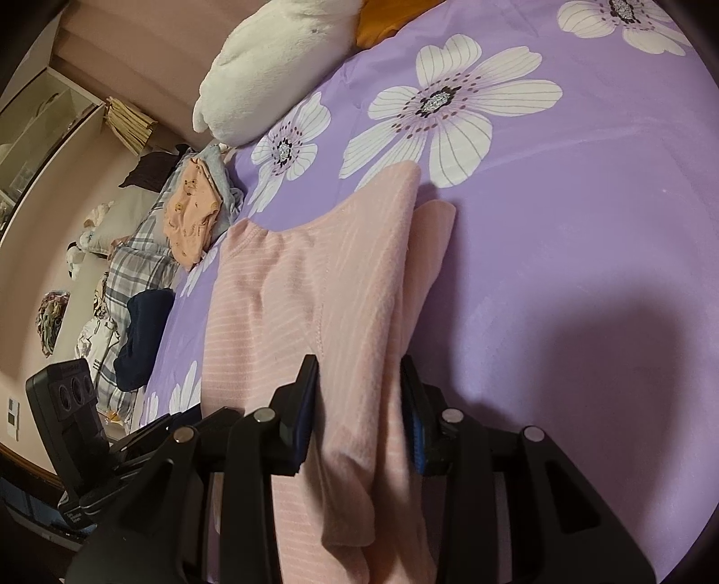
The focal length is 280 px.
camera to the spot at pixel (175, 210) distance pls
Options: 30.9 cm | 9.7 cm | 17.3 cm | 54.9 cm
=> 54.9 cm
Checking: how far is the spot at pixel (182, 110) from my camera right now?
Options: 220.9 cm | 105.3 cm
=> 105.3 cm
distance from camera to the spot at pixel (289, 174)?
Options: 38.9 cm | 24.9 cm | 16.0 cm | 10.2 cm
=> 38.9 cm
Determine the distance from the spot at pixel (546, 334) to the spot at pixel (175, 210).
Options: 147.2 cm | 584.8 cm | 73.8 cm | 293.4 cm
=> 73.8 cm
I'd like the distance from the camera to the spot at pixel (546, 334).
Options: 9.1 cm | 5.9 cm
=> 9.1 cm
